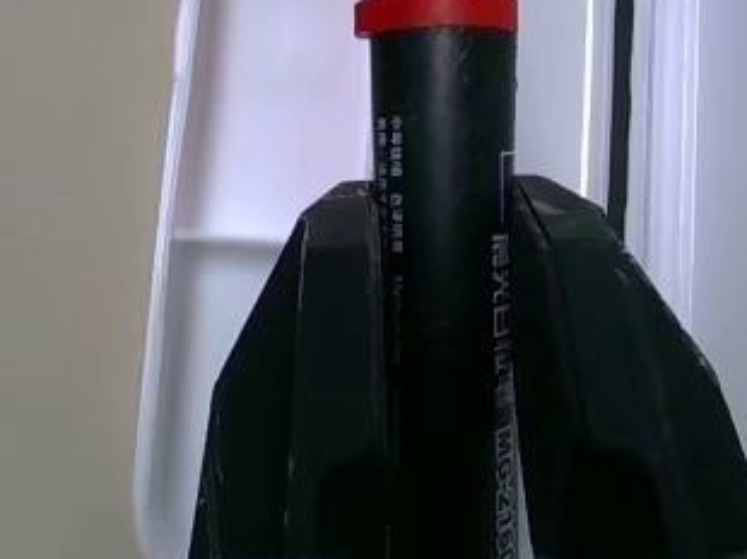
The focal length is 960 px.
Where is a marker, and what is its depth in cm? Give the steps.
Pixel: (439, 15)
Edges: (374, 181), (512, 181)
Apparent size = 512 - 374 = 138 px
Physical size: about 1.6 cm
Depth = focal length * physical size / apparent size = 960 * 1.6 / 138 = 11.1 cm
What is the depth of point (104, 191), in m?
0.180
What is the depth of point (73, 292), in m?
0.176
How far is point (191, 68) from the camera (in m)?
0.182
